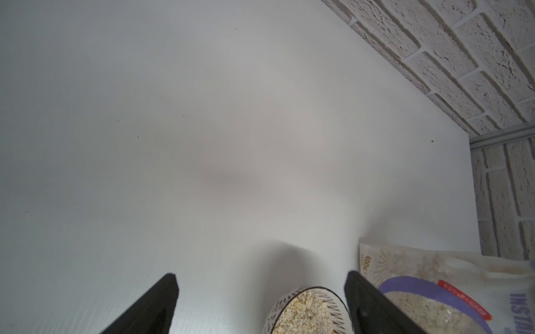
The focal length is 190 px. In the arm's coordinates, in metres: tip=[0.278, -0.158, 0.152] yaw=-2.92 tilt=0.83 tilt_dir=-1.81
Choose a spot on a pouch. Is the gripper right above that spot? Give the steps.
Pouch: pixel (434, 283)
Where the gripper would land: (211, 245)
Error right in the picture ≈ 0.239 m
Error up in the picture ≈ -0.041 m
Picture right, in the arm's axes = (cos(yaw), sin(yaw)) = (cos(-2.92), sin(-2.92)) = (-0.976, -0.220)
Picture up, in the arm's axes = (-sin(yaw), cos(yaw)) = (0.220, -0.976)
Move = error right × picture right + error up × picture up = 0.239 × (-0.976, -0.220) + (-0.041) × (0.220, -0.976) = (-0.242, -0.013) m
Goal = tip + move = (0.278, -0.158) + (-0.242, -0.013) = (0.036, -0.171) m
Length of the move = √((-0.242)² + (-0.013)²) = 0.242 m
Lined up (within 0.02 m)? 0.242 ≥ 0.02, so no
